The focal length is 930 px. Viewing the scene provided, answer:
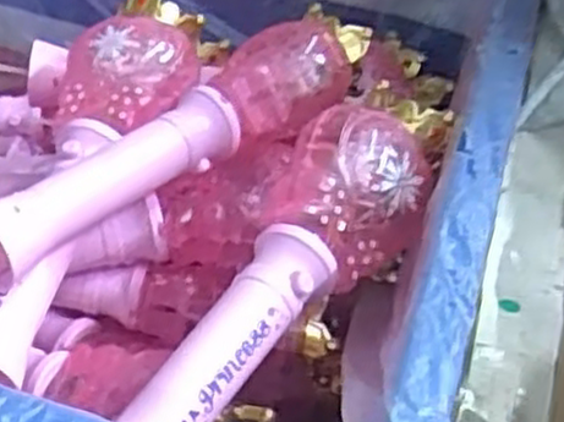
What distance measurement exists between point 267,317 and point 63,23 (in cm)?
57.4

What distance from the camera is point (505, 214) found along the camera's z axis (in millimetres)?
509

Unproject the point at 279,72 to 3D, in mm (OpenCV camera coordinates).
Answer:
(-3, -87, 606)

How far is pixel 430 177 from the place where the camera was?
1.847 ft

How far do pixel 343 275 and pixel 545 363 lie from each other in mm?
123

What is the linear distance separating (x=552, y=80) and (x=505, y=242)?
110 millimetres

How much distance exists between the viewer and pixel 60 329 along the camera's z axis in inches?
24.59

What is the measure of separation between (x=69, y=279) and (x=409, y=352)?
0.920ft

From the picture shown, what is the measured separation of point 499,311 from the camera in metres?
0.460

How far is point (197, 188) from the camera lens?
23.92 inches

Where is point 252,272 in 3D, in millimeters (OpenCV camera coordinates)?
(-16, 33, 502)

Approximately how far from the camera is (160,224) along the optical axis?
599 millimetres

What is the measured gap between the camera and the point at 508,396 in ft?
1.391

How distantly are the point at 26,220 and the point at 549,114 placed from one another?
0.966 ft

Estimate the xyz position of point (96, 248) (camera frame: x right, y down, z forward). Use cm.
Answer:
(-11.9, 2.4, 59.1)

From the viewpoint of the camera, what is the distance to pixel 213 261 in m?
0.603

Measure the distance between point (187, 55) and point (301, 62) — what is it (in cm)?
7.7

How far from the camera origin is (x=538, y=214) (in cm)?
52.0
